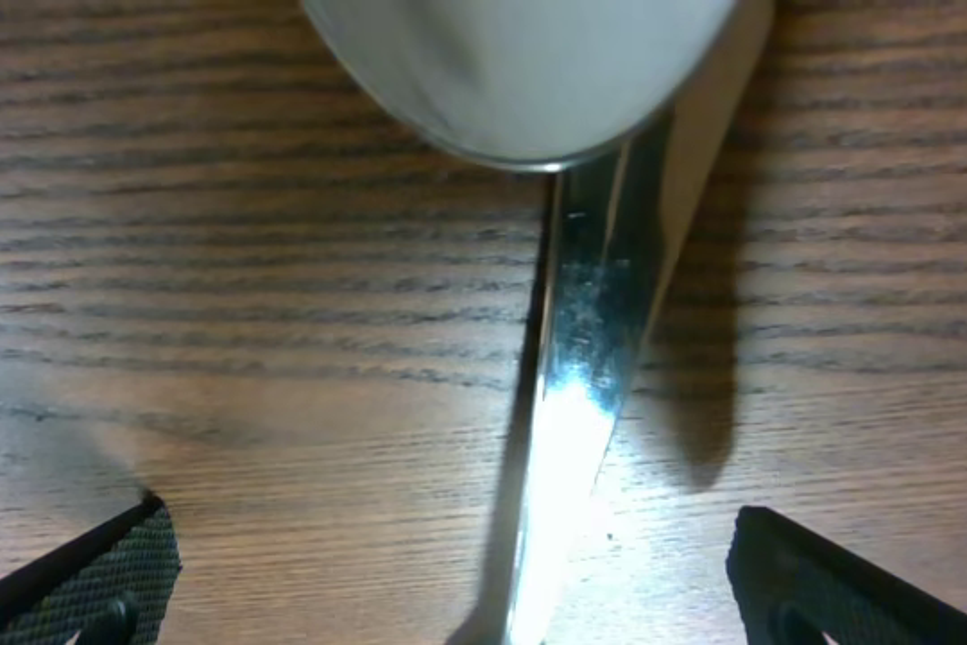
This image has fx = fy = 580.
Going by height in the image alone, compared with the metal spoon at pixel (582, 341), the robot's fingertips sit lower.
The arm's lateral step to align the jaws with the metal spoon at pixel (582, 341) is 1.8 cm right.
